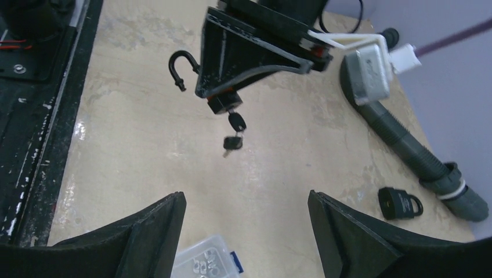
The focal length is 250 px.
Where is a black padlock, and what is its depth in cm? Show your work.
Pixel: (395, 199)
Opposite edges: (399, 189), (401, 218)
Size in pixels = sqrt((401 - 399)**2 + (218 - 189)**2) = 29 px
Actual size ~ 5.1 cm
Distance = focal length * actual size / size in pixels = 250 * 5.1 / 29 = 44.0 cm
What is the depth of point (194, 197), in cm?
36.6
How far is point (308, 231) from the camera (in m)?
0.391
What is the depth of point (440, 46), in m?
0.573
